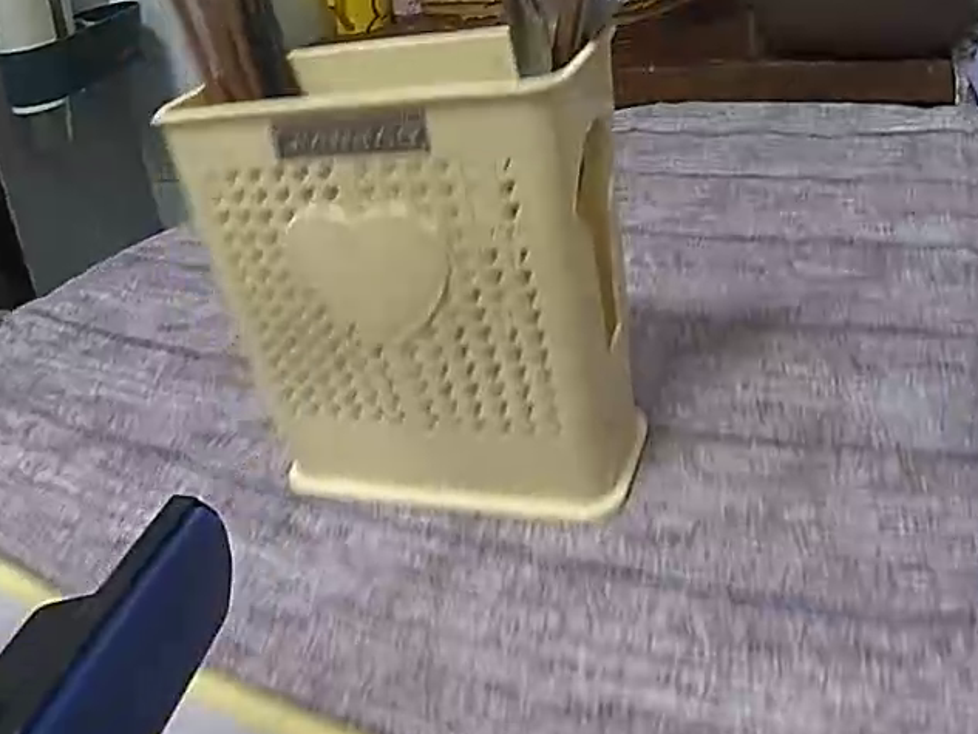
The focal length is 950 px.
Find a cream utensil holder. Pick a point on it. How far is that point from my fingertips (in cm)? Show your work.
Where the fingertips would meet: pixel (616, 492), depth: about 12.9 cm
Cream utensil holder: pixel (413, 241), depth: about 27.7 cm
Forward = object depth - fingertip depth = 27.7 - 12.9 = 14.8 cm
Right of the fingertips: about -5.9 cm
Down from the fingertips: about -3.3 cm
Straight-line distance = sqrt(forward^2 + right^2 + down^2) = sqrt(14.8^2 + (-5.9)^2 + (-3.3)^2) = 16.3 cm
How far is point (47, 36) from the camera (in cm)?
84.7
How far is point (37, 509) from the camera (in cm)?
34.1
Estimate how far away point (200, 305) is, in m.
0.508
